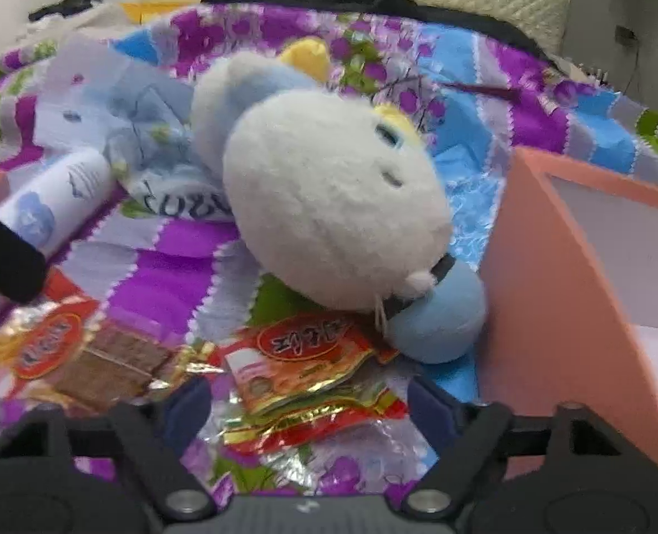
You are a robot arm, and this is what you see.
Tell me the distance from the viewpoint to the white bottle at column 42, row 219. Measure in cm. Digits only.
24.4
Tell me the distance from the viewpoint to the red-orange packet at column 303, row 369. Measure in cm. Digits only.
20.7
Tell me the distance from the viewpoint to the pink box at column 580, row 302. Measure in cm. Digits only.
12.8
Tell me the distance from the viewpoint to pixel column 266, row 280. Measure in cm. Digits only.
26.4
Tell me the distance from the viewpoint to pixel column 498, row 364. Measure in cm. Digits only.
19.7
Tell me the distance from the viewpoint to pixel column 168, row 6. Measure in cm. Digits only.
131.3
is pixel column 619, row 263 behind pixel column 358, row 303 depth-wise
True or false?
true
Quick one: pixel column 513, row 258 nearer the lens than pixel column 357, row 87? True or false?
true
